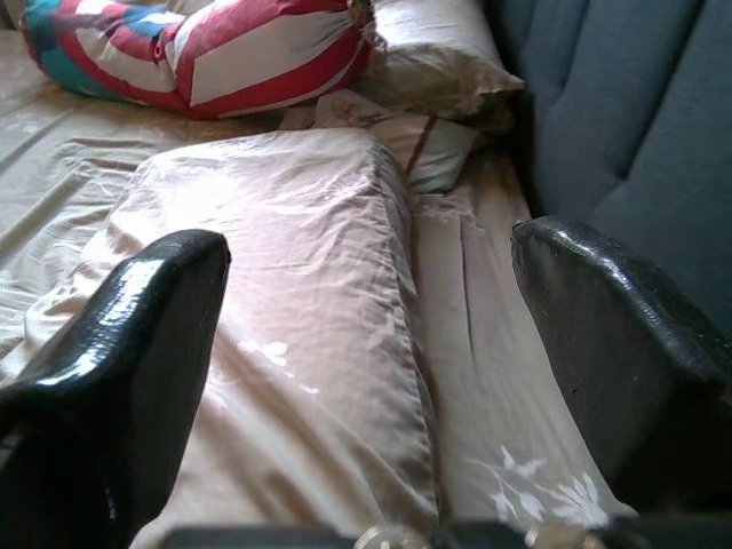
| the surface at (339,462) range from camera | 28.3 cm. |
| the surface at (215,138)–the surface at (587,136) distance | 67.9 cm. |
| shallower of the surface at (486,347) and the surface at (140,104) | The surface at (486,347). |
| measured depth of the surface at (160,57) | 91.4 cm. |
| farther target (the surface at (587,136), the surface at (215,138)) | The surface at (215,138). |
